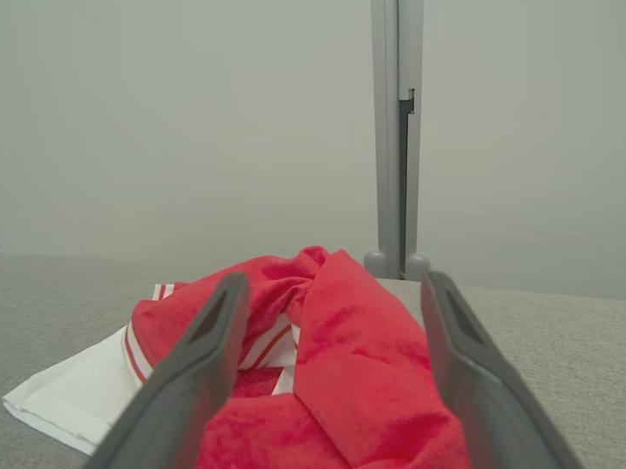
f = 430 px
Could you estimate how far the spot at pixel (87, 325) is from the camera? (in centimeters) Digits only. 35.1
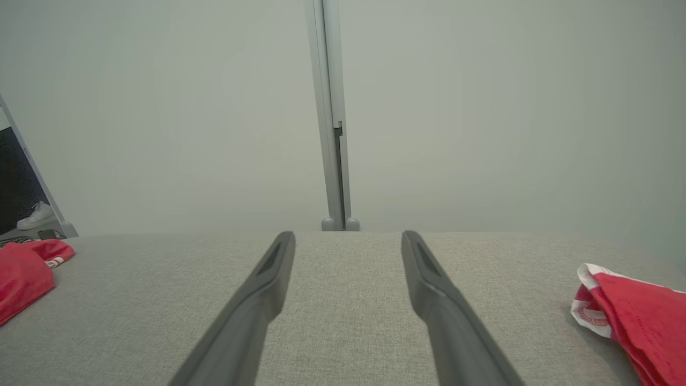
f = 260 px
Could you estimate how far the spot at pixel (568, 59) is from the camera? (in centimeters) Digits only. 51.6
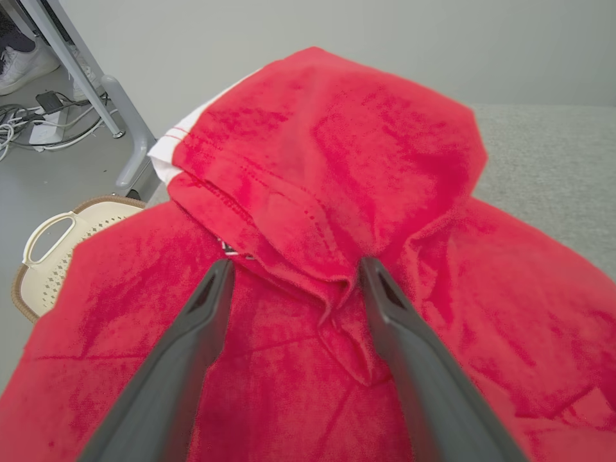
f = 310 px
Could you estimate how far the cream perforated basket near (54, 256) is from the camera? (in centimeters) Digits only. 56.1
